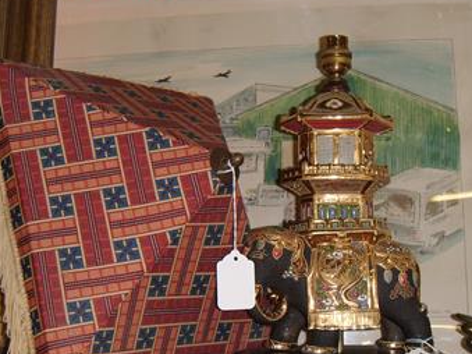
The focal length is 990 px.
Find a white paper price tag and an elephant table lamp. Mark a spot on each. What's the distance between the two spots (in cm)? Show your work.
White paper price tag: pixel (236, 282), depth: about 86.1 cm
Elephant table lamp: pixel (333, 255), depth: about 88.7 cm
Gap across the image: about 8.9 cm
Depth gap = 88.7 - 86.1 = 2.6 cm
Straight-line distance = sqrt(gap across the image^2 + depth gap^2) = sqrt(8.9^2 + 2.6^2) = 9.3 cm
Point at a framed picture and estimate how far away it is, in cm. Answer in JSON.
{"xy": [397, 73], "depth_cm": 105.6}
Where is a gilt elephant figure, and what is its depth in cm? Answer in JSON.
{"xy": [334, 290], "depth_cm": 88.3}
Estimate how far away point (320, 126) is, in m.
0.901
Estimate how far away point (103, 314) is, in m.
0.849
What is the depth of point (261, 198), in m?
1.055
